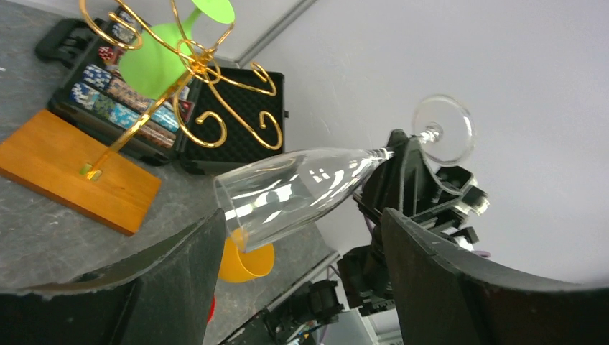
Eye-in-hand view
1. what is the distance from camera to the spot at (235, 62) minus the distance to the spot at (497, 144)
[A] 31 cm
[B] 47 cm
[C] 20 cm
[A] 31 cm
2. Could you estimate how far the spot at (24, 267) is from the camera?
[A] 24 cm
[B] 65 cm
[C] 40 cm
[C] 40 cm
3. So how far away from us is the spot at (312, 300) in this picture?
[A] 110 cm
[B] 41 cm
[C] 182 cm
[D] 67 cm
[D] 67 cm
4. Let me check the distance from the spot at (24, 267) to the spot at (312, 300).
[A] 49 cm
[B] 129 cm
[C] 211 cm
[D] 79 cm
[A] 49 cm
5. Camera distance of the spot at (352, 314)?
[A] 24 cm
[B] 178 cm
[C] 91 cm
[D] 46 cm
[C] 91 cm
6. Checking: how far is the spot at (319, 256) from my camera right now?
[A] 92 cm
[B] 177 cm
[A] 92 cm
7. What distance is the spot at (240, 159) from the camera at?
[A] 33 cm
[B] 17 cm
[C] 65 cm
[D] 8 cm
[C] 65 cm
